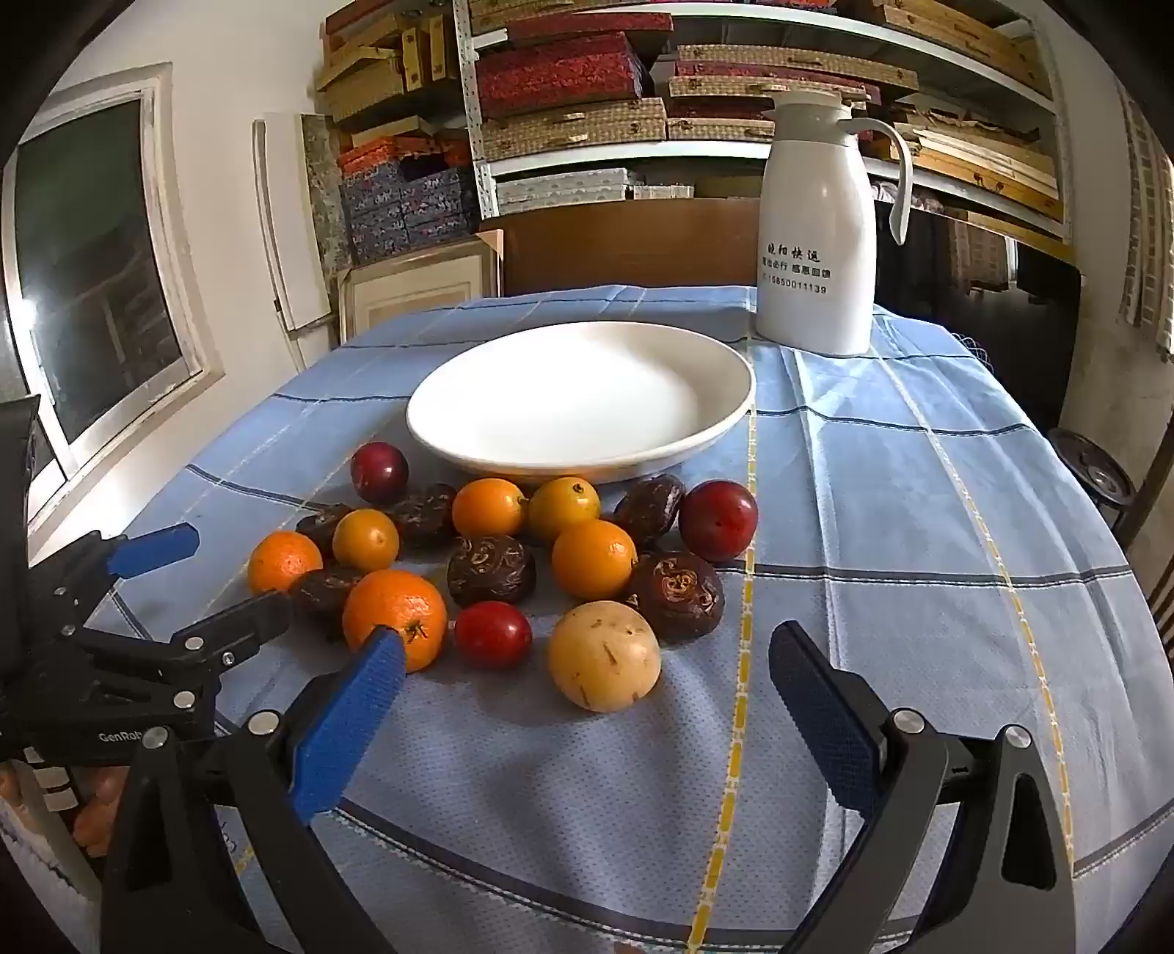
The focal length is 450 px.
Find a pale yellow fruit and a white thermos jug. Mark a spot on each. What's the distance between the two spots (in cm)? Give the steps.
Pale yellow fruit: pixel (604, 655), depth ≈ 14.8 cm
White thermos jug: pixel (822, 228), depth ≈ 34.8 cm
Offset in the image plane ≈ 39.6 cm
Depth offset = 34.8 - 14.8 = 20.0 cm
Distance = sqrt(offset in the image plane^2 + depth offset^2) = sqrt(39.6^2 + 20.0^2) = 44.4 cm
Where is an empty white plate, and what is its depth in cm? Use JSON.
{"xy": [580, 397], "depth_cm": 35.9}
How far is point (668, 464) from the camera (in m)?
0.251
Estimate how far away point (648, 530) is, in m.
0.207
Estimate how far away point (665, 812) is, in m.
0.123
